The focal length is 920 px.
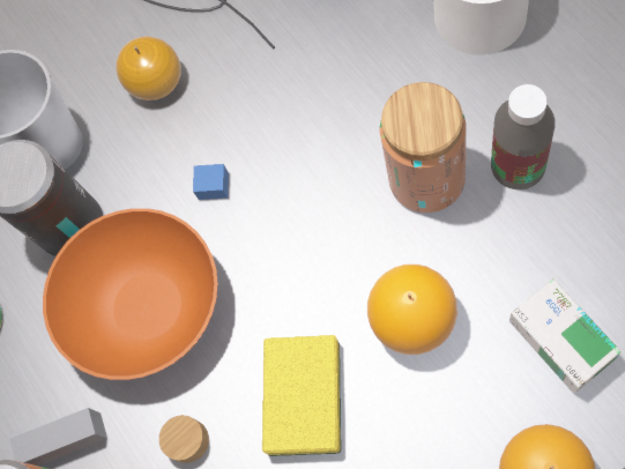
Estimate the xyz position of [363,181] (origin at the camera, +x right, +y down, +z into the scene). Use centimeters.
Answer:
(4.8, -4.9, 85.6)

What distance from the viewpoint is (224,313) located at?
833 millimetres

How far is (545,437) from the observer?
27.24 inches

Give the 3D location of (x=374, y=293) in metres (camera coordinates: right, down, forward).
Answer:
(0.052, 0.049, 0.756)

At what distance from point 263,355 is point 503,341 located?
20.7 centimetres

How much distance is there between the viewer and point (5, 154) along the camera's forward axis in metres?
0.780

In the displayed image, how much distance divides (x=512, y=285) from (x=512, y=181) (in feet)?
0.310

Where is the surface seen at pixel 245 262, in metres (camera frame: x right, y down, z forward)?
(-0.061, 0.026, 0.846)

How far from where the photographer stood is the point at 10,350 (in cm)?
85.2

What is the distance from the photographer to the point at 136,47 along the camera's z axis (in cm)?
86.4

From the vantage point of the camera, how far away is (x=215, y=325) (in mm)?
830

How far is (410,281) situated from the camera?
74.4cm

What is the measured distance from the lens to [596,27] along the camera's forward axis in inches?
34.45

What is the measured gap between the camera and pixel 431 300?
0.737m
